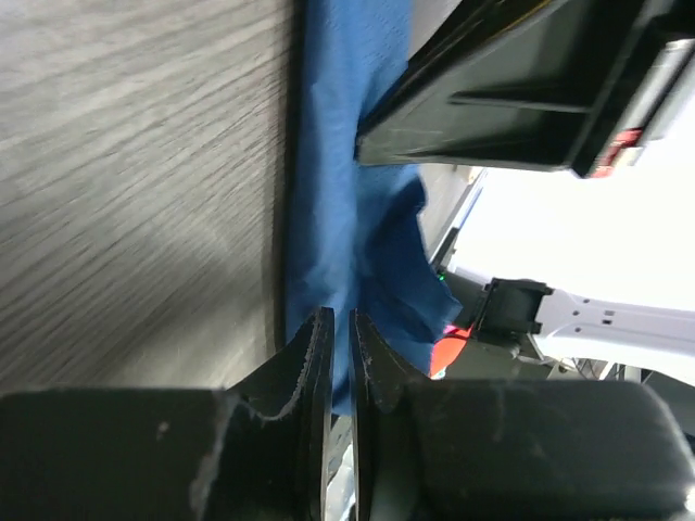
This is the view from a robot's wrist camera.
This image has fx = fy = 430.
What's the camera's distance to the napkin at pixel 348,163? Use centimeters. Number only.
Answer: 13.7
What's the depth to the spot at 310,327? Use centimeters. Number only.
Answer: 11.7
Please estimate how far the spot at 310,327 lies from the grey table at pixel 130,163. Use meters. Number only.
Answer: 0.061
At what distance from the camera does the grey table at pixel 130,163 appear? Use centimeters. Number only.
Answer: 7.7
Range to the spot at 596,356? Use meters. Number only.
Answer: 0.420
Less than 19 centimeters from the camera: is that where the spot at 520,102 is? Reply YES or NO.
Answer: YES
